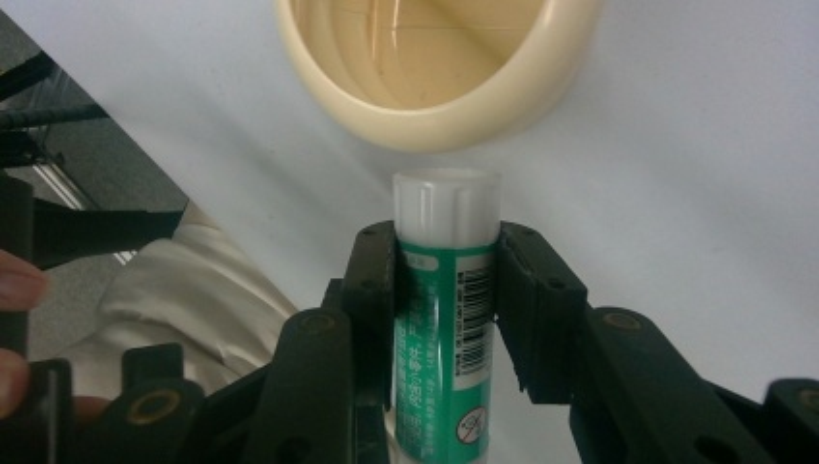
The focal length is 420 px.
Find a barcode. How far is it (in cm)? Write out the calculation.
Pixel: (474, 318)
Opposite edges: (473, 271), (473, 372)
Size in pixels = 372 - 271 = 101 px
Actual size ≈ 2.1 cm
Distance from the camera = focal length * actual size / size in pixels = 420 * 2.1 / 101 = 8.7 cm
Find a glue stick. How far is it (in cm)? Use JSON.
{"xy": [447, 198], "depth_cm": 8.6}
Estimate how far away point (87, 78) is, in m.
0.289
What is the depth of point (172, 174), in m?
0.285
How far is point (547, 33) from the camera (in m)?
0.106
